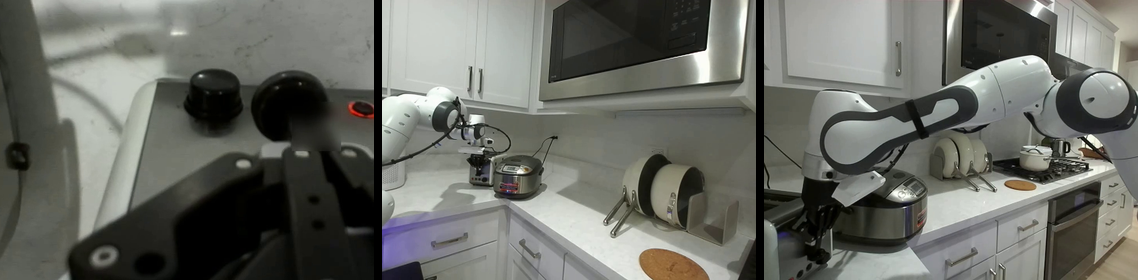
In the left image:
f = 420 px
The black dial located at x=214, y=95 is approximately 2.7 cm in width.
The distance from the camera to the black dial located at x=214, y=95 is 19.6 cm.
